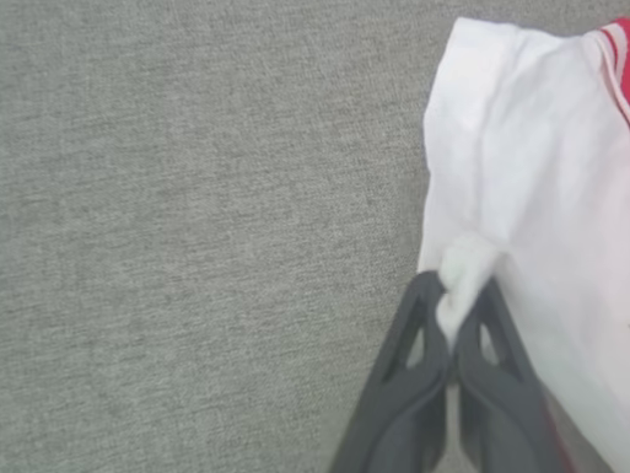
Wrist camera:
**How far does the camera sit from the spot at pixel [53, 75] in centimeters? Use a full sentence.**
The spot at pixel [53, 75] has a depth from the camera of 22.4 cm.

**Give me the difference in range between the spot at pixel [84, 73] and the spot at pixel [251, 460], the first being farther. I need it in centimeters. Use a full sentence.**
Along the optical axis, the spot at pixel [84, 73] is offset behind the spot at pixel [251, 460] by 4.2 cm.

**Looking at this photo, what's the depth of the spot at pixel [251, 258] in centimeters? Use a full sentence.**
The camera sees the spot at pixel [251, 258] at a depth of 19.7 cm.

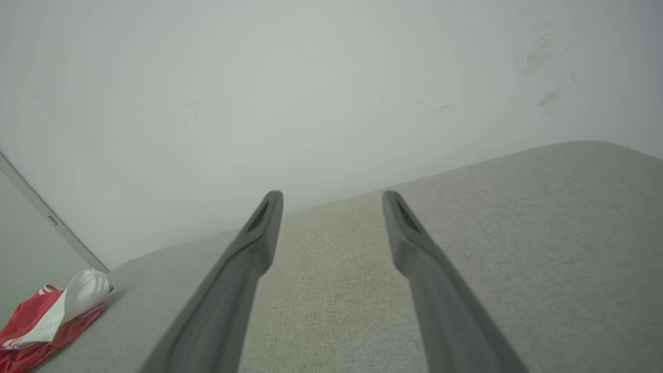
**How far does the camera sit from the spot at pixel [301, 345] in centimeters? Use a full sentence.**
The spot at pixel [301, 345] has a depth from the camera of 24.1 cm.

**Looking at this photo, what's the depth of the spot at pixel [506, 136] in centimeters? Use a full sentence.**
The camera sees the spot at pixel [506, 136] at a depth of 55.1 cm.

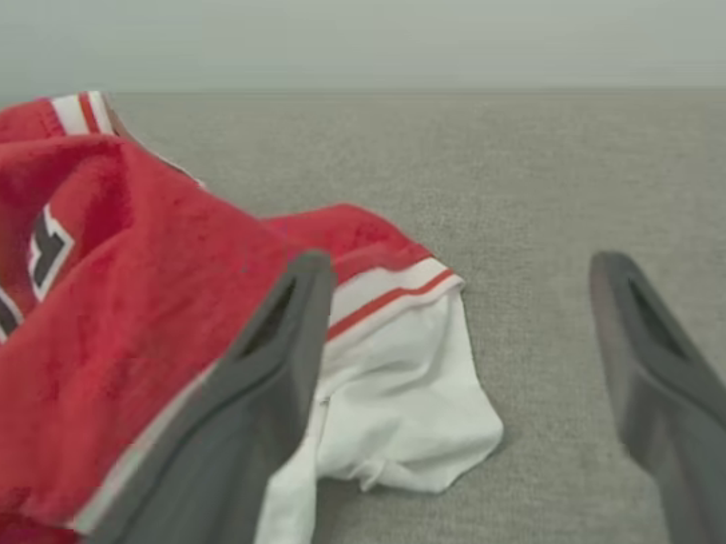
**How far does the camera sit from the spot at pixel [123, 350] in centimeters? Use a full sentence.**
The spot at pixel [123, 350] has a depth from the camera of 17.7 cm.

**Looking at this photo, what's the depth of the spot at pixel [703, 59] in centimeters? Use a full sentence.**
The camera sees the spot at pixel [703, 59] at a depth of 52.2 cm.

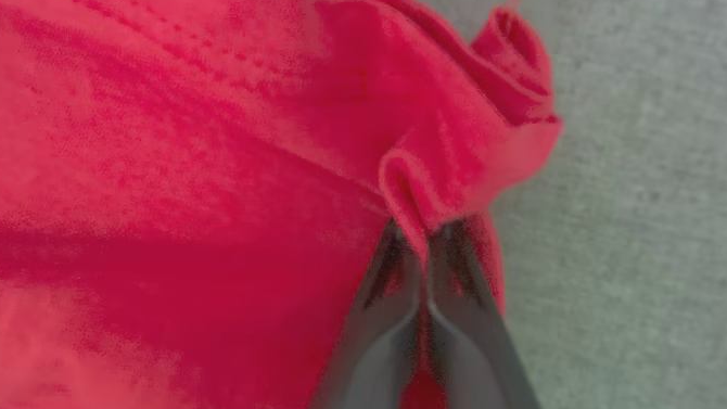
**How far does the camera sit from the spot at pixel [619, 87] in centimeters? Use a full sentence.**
The spot at pixel [619, 87] has a depth from the camera of 9.1 cm.

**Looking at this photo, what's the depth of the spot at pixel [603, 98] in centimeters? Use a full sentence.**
The camera sees the spot at pixel [603, 98] at a depth of 9.1 cm.

